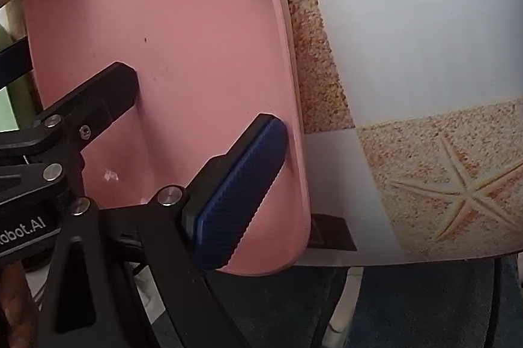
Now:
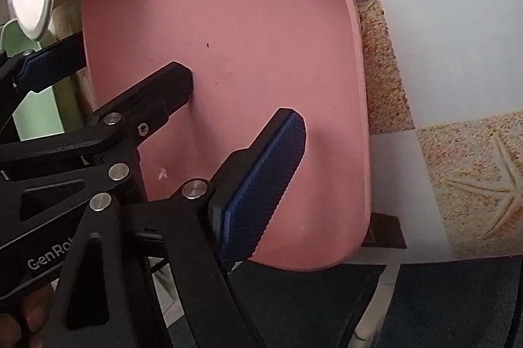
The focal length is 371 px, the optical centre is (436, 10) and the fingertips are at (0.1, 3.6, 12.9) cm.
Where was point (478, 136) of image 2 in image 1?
[423, 136]
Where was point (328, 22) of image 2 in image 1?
[257, 15]
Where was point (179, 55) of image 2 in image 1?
[121, 54]
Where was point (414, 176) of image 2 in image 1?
[357, 176]
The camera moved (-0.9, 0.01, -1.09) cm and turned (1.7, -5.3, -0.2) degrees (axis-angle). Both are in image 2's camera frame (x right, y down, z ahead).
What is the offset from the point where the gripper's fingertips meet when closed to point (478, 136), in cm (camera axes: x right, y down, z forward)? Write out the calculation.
Same point in image 1: (423, 136)
Lens distortion: too large to triangulate
Depth ~ 12.8 cm
Right of the camera ~ 1.5 cm
Down from the camera ~ 4.5 cm
Offset = (right, down, depth) - fingertips = (1.5, 4.5, 12.8) - (0.1, 3.6, 12.9) = (1.4, 0.9, -0.1) cm
Would the fingertips close on that exact spot? yes
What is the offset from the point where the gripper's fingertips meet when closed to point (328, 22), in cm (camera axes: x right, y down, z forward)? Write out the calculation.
Same point in image 1: (257, 15)
Lens distortion: too large to triangulate
Depth ~ 12.6 cm
Right of the camera = (x - centre x) * depth / focal length = (328 - 436) * 12.6 / 371 = -3.7 cm
Down from the camera = (y - centre y) * depth / focal length = (22 - 10) * 12.6 / 371 = 0.4 cm
Offset = (right, down, depth) - fingertips = (-3.7, 0.4, 12.6) - (0.1, 3.6, 12.9) = (-3.8, -3.2, -0.3) cm
Would the fingertips close on that exact spot? no
